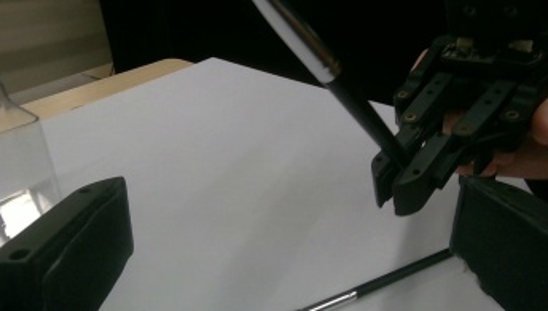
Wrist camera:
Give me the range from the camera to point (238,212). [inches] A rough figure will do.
11
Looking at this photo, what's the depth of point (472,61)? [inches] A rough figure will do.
8
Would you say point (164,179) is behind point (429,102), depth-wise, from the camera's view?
yes
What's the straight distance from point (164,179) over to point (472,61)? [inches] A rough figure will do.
10
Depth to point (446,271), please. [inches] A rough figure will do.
10
